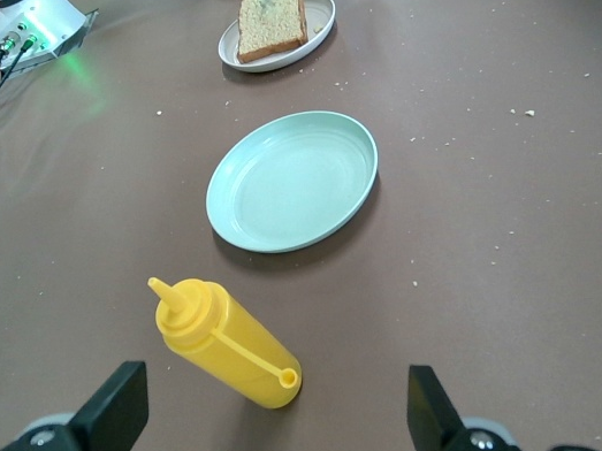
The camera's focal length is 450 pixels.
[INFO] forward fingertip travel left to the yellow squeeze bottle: 93 mm.
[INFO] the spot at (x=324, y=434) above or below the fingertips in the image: Below.
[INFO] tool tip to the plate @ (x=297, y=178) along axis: 357 mm.
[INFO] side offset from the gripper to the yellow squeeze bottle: Left by 50 mm.
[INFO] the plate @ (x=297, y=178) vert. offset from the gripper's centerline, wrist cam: Up by 58 mm.
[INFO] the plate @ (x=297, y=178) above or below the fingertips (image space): Above.
